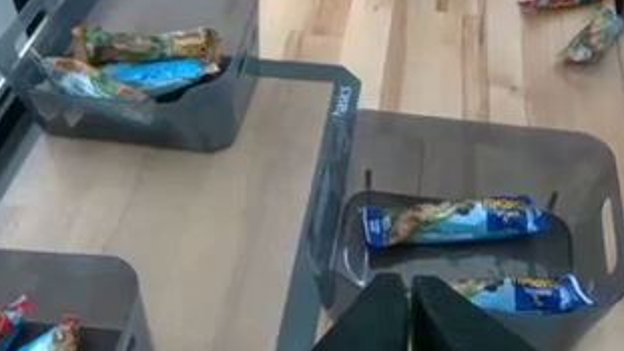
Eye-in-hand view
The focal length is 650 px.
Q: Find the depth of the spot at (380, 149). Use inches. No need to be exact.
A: Approximately 20 in.
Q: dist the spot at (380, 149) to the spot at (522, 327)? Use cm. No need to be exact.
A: I get 17 cm.
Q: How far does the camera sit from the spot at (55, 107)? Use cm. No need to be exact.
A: Looks like 55 cm.
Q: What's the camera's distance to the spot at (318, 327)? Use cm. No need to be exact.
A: Estimated at 44 cm.
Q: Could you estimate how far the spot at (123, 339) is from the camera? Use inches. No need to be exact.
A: The camera is 15 in from the spot at (123, 339).
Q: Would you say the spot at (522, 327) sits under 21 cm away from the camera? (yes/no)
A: no
